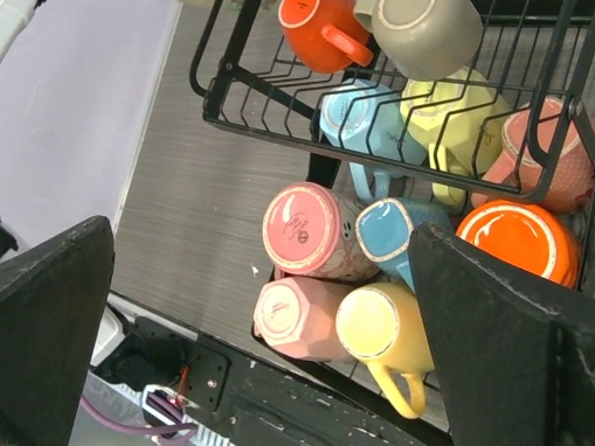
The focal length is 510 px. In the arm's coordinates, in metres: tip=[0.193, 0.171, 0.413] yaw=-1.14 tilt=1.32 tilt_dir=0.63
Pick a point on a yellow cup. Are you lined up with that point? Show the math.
Yellow cup: pixel (381, 323)
Spot straight below the gripper: (542, 325)
Offset right in the picture ≈ -0.094 m
Offset up in the picture ≈ -0.002 m
Picture right, in the arm's axes = (cos(yaw), sin(yaw)) = (cos(-1.14), sin(-1.14)) = (0.418, -0.909)
Picture up, in the arm's axes = (-sin(yaw), cos(yaw)) = (0.909, 0.418)
Move = offset right * picture right + offset up * picture up = -0.094 * (0.418, -0.909) + (-0.002) * (0.909, 0.418) = (-0.041, 0.085) m
Goal = tip + move = (0.193, 0.171) + (-0.041, 0.085) = (0.152, 0.256) m
Distance to move = sqrt((-0.041)^2 + 0.085^2) = 0.094 m
Lined up (within 0.02 m)? 0.094 >= 0.02, so no
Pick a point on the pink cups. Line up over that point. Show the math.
Pink cups: pixel (311, 229)
Spot straight below the gripper: (542, 325)
Offset right in the picture ≈ -0.150 m
Offset up in the picture ≈ 0.082 m
Picture right, in the arm's axes = (cos(yaw), sin(yaw)) = (cos(-1.14), sin(-1.14)) = (0.418, -0.909)
Picture up, in the arm's axes = (-sin(yaw), cos(yaw)) = (0.909, 0.418)
Move = offset right * picture right + offset up * picture up = -0.150 * (0.418, -0.909) + 0.082 * (0.909, 0.418) = (0.012, 0.171) m
Goal = tip + move = (0.193, 0.171) + (0.012, 0.171) = (0.205, 0.342) m
Distance to move = sqrt(0.012^2 + 0.171^2) = 0.171 m
Lined up before moving (within 0.02 m)? 0.171 >= 0.02, so no
